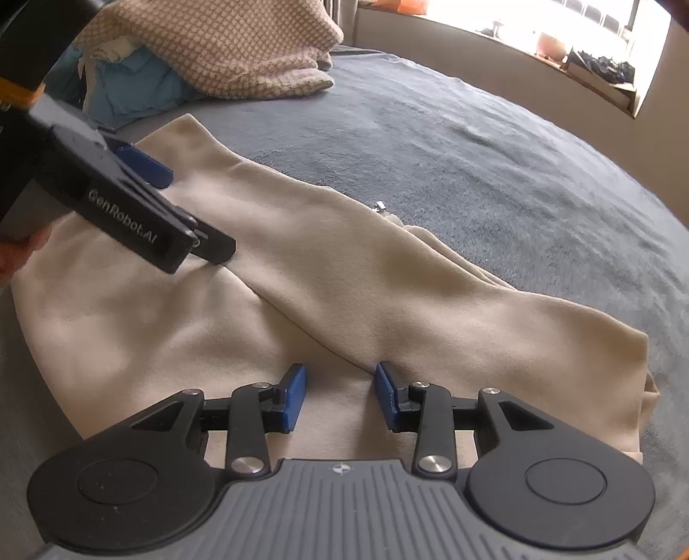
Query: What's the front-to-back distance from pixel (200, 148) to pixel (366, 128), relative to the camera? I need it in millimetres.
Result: 114
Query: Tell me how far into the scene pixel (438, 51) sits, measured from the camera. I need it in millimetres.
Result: 1114
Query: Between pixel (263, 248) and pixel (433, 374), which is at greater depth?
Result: pixel (263, 248)
